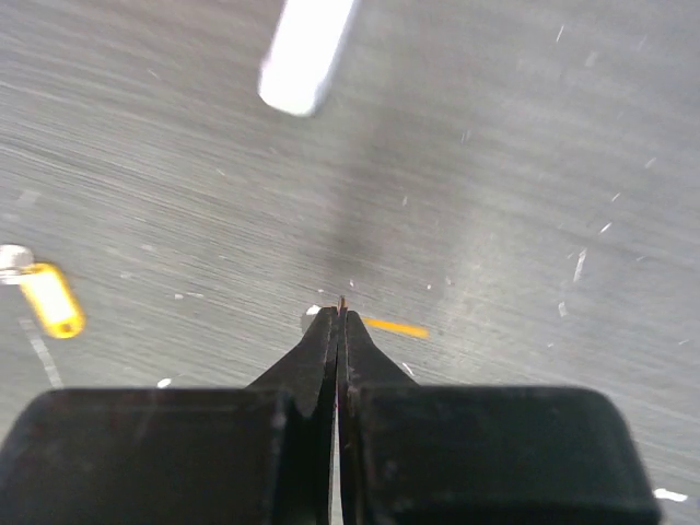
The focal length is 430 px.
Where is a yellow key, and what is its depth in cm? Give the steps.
Position in the image: (49, 295)
Edge pixels: (32, 265), (73, 336)
Size in the image = sqrt((73 - 32)^2 + (336 - 265)^2) = 82 px
Actual size: about 4.9 cm
Depth = focal length * actual size / size in the image = 430 * 4.9 / 82 = 25.7 cm
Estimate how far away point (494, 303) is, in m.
0.248
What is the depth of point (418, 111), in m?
0.237
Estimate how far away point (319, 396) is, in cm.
7.5
